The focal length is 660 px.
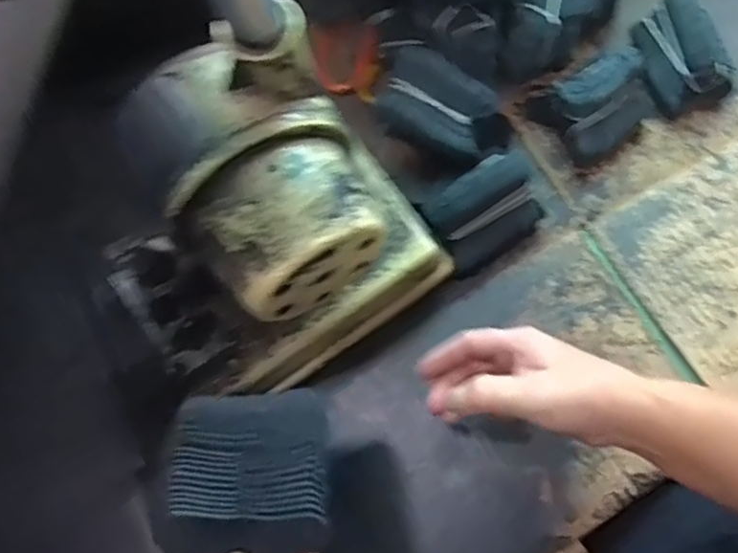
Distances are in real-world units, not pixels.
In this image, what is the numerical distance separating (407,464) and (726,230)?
0.32 metres

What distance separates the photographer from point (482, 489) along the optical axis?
50.2 centimetres

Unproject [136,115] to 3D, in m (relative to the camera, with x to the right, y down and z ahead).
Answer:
(-0.124, -0.090, 0.383)

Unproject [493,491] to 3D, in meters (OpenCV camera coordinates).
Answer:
(0.095, 0.158, 0.501)

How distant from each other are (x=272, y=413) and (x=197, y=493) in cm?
5.2

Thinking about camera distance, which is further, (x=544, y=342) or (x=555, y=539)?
(x=555, y=539)

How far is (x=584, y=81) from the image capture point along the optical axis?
0.53m

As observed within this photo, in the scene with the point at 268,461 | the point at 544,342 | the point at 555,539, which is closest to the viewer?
the point at 268,461

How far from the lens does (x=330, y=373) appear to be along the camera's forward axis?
1.736ft

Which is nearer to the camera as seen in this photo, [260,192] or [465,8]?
[260,192]

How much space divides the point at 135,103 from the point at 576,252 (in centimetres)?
34.4

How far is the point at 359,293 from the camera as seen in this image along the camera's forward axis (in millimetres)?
492

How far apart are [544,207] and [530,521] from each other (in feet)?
0.82

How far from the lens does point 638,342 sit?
1.664ft

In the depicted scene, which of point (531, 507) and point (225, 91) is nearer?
point (225, 91)

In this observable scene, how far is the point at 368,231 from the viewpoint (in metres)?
0.39

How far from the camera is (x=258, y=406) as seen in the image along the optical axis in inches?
14.66

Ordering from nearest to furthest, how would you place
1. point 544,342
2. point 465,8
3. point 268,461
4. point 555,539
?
point 268,461 → point 544,342 → point 555,539 → point 465,8

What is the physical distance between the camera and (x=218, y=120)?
1.219ft

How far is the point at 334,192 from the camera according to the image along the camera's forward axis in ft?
1.25

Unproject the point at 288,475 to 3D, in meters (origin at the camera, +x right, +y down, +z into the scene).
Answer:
(-0.036, 0.095, 0.344)

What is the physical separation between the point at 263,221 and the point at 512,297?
239 millimetres

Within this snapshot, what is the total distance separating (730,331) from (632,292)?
0.08 meters
